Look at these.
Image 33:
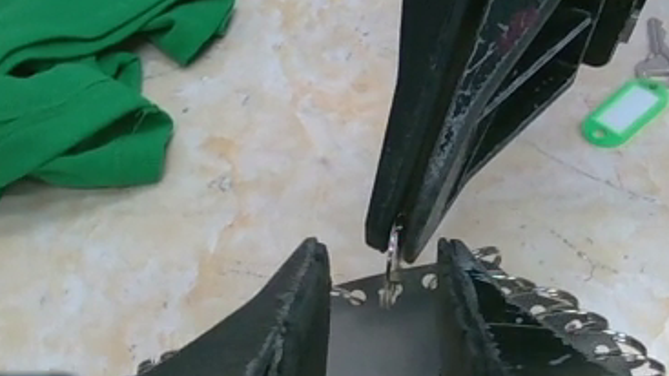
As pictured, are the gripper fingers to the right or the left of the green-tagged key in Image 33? left
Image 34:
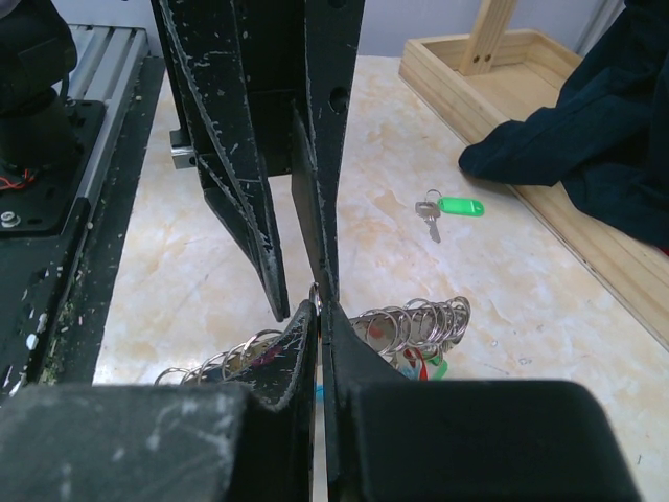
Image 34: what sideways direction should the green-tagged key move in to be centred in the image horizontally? left
